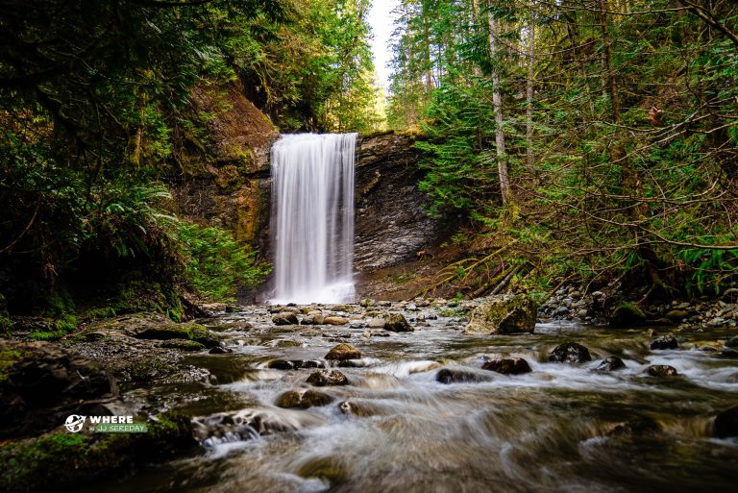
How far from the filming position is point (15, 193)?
444 cm

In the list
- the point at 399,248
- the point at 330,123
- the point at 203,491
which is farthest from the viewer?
the point at 330,123

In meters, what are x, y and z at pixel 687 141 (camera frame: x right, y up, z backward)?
(4.29, 1.41, -5.16)

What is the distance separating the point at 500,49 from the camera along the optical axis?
1009 centimetres

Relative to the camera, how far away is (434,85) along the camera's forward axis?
1002 inches

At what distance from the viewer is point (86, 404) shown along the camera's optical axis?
2.44m

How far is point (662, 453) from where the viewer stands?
2.26 m

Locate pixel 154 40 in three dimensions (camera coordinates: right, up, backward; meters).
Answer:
(-1.79, 1.72, -3.20)

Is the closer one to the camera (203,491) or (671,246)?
(203,491)

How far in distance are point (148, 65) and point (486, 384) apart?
4.49 metres

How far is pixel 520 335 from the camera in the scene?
6164 millimetres

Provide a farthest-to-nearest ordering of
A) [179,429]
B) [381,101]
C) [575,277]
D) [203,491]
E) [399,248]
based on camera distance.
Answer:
[381,101], [399,248], [575,277], [179,429], [203,491]

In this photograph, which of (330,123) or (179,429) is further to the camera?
(330,123)

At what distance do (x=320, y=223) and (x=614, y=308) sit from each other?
1282 cm

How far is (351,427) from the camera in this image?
287cm

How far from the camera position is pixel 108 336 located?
468cm

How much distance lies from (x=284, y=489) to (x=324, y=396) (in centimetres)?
124

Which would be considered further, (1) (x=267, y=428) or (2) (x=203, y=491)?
(1) (x=267, y=428)

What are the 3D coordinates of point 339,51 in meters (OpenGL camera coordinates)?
(-1.76, 11.71, -23.02)

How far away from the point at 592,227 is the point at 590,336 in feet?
5.37

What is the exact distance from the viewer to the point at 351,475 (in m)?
2.20

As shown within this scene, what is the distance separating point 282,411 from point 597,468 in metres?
2.11

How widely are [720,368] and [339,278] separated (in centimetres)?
1344
